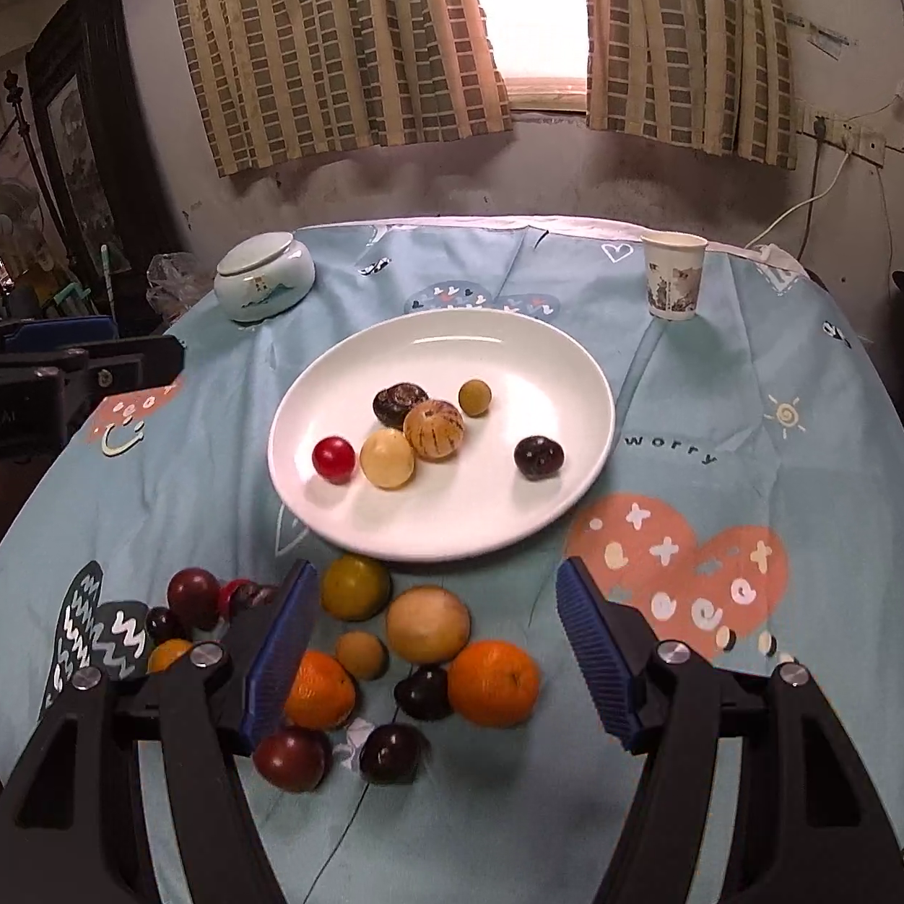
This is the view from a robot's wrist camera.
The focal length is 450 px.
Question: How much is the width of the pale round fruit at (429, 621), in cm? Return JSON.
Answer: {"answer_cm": 4.5}

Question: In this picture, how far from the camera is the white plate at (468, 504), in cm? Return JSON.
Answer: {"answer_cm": 29.0}

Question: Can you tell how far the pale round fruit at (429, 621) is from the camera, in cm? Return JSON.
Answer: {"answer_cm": 21.8}

